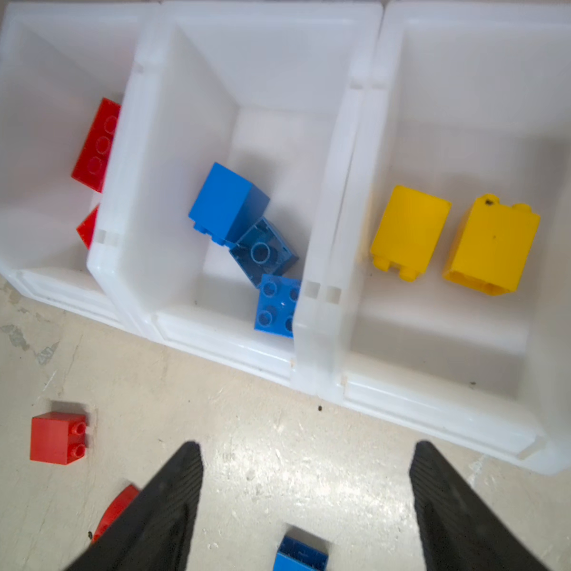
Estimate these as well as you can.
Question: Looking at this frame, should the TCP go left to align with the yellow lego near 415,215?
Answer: Nope

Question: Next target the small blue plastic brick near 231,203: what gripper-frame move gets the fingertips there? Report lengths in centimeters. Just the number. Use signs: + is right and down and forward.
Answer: -4.6, -3.6, 14.3

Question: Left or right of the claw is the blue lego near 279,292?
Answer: left

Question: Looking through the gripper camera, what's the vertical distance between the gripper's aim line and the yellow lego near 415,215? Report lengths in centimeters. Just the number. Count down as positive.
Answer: -3.8

